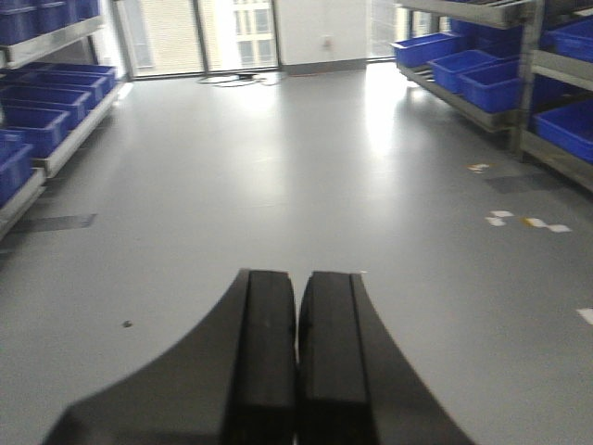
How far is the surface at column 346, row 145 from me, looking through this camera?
roughly 109.9 inches
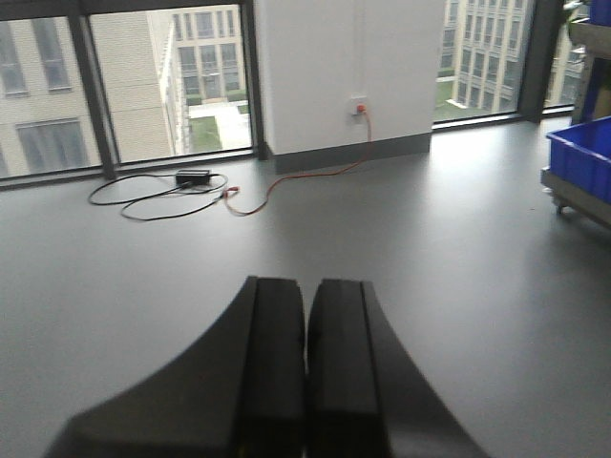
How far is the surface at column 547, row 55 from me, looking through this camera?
roughly 109.5 inches
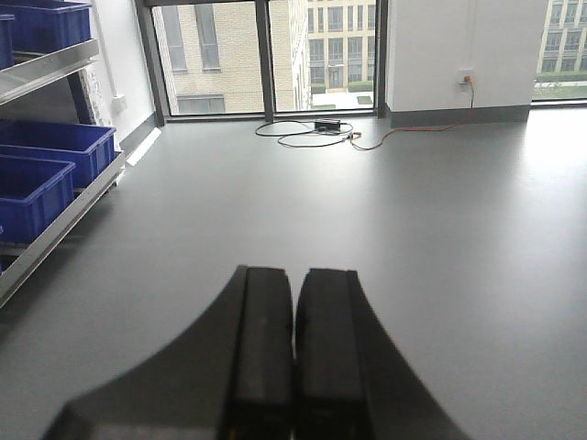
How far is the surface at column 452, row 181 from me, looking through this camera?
roughly 87.7 inches
